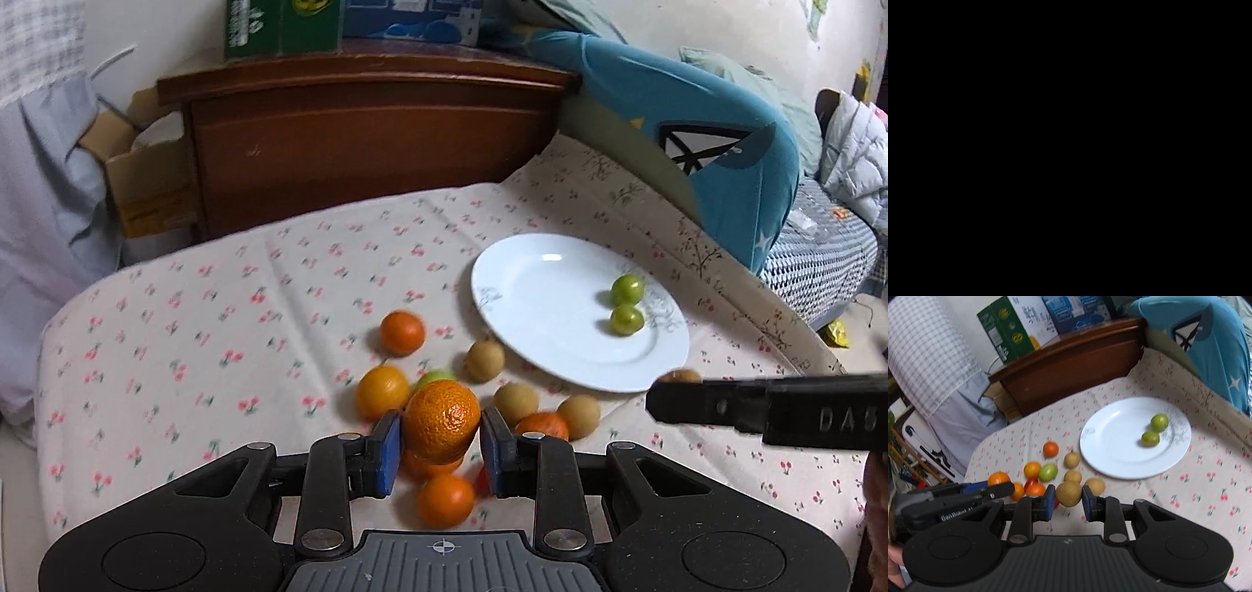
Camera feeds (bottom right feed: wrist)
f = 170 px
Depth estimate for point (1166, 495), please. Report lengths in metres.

About 0.195 m.

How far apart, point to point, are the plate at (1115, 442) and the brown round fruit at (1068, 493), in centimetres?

About 18.6 cm.

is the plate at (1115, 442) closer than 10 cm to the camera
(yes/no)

No.

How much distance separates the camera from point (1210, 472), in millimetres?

About 179 mm.

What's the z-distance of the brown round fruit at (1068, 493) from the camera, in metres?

About 0.141 m.

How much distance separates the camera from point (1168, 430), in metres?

About 0.262 m.

